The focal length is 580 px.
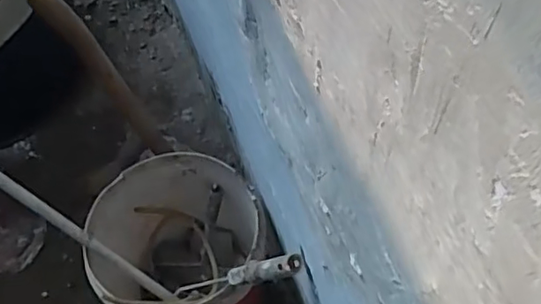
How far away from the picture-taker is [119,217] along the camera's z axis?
122.5cm

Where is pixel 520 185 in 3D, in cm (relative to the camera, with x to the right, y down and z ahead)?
(8.3, 1.1, 19.0)

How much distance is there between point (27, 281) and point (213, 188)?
22.64 inches

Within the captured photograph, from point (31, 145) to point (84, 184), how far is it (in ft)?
0.611

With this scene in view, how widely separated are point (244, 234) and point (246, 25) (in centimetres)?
81.2

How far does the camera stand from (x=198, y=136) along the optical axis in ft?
5.188

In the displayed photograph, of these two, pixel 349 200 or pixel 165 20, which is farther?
pixel 165 20

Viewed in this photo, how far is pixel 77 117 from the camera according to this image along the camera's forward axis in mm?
1572

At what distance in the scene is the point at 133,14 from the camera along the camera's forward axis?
6.016 feet

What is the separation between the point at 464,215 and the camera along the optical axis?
241mm

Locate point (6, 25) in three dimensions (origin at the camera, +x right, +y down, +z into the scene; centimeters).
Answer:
(-59.3, -28.6, 130.0)

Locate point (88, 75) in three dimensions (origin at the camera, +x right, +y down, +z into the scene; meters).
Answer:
(-0.464, -0.196, 1.480)

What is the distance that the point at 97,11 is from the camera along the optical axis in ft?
6.182

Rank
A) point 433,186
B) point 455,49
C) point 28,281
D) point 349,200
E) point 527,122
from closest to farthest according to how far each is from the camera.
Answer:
point 527,122 < point 455,49 < point 433,186 < point 349,200 < point 28,281

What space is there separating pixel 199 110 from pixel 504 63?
4.840 feet

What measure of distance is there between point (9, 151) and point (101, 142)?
24.3cm

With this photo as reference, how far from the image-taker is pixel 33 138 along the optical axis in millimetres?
1603

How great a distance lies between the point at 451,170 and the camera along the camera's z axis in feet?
0.786

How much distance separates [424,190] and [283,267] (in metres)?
0.559

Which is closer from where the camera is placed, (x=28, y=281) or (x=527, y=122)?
(x=527, y=122)

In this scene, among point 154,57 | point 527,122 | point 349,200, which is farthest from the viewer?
point 154,57

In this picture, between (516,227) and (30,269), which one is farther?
(30,269)

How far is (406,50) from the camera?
235 millimetres
